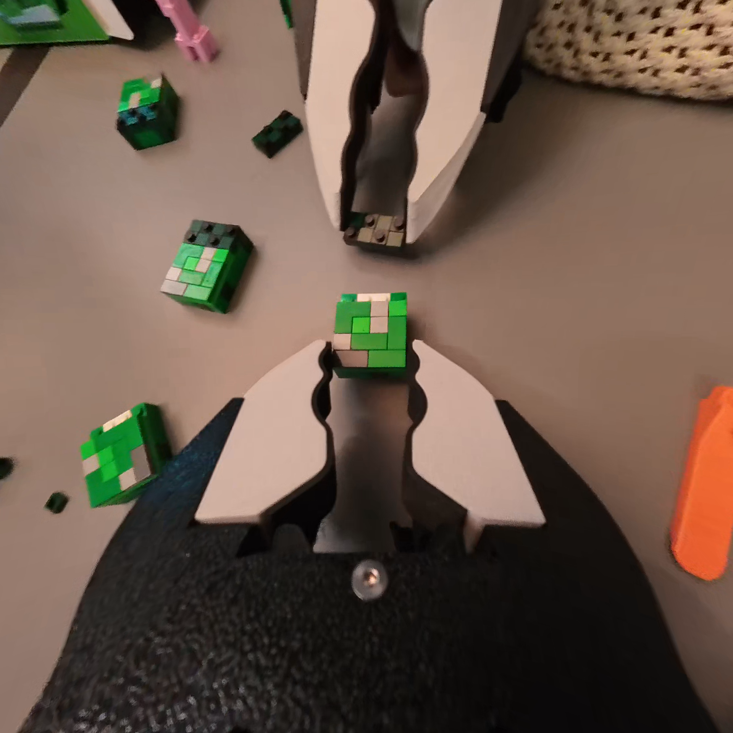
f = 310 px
Q: Camera-to-green cube @ column 370, row 337 range? Reply in plain English.
A: The camera is separated from the green cube @ column 370, row 337 by 5.3 in.
Q: Is the surface at column 110, row 217 farther from the camera than the surface at column 294, row 333, or is it the other way around? Reply in plain English.
A: Of the two, the surface at column 110, row 217 and the surface at column 294, row 333, the farther is the surface at column 110, row 217.
Q: Kindly provide the distance between the green cube @ column 370, row 337 and the surface at column 82, row 297. Reply in plain English.
A: The real-world distance between the green cube @ column 370, row 337 and the surface at column 82, row 297 is approximately 7.9 in.
Q: I need to know which of the surface at column 420, row 99 and the surface at column 701, row 434 is farther from the camera. Reply in plain English.
A: Of the surface at column 420, row 99 and the surface at column 701, row 434, the one with the larger depth is the surface at column 420, row 99.
